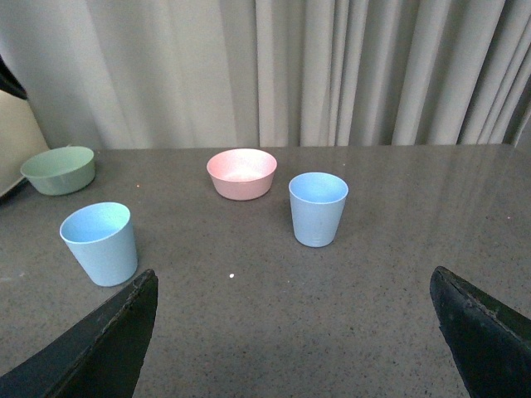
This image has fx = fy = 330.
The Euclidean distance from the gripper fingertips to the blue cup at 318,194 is 38.4 centimetres.
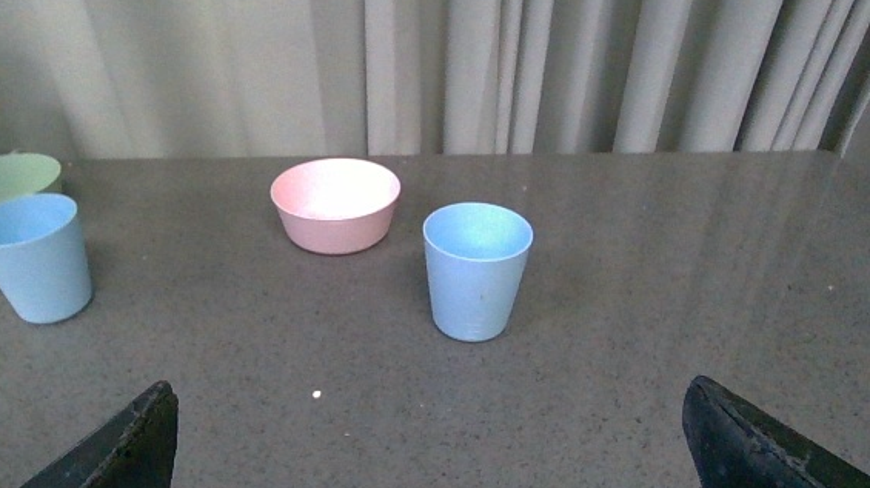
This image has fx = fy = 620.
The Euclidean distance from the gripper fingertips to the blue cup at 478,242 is 38.4 centimetres.
